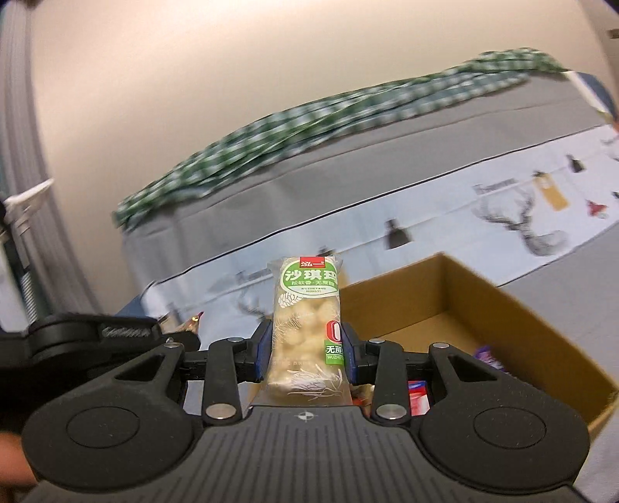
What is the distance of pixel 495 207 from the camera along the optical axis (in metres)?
0.575

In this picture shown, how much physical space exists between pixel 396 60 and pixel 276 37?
1.289 feet

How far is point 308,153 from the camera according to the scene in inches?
26.11

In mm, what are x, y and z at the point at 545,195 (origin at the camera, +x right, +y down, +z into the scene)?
(607, -166, 536)

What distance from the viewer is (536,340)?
0.664 ft

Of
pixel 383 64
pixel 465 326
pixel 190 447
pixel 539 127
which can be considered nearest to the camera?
pixel 190 447

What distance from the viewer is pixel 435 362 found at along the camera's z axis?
0.080 m

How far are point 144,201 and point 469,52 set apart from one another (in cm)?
115.0

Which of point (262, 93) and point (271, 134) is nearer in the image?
point (271, 134)

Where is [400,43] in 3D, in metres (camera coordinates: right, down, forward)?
(0.307, -0.710, 0.715)

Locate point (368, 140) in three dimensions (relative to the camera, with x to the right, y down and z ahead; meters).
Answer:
(0.149, -0.292, 0.653)

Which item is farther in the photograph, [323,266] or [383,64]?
[383,64]

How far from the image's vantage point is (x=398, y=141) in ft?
2.120

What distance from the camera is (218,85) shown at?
0.765 meters

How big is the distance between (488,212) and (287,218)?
483 mm

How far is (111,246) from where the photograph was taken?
89.8 cm

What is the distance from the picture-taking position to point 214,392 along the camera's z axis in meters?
0.064

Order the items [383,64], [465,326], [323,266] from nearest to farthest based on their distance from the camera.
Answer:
1. [323,266]
2. [465,326]
3. [383,64]

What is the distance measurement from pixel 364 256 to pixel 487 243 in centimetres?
29.0

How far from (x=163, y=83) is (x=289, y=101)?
0.447 m

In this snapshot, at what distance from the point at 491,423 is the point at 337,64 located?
0.957m

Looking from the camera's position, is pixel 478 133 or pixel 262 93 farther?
pixel 262 93

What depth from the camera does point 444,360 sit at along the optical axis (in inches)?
3.09
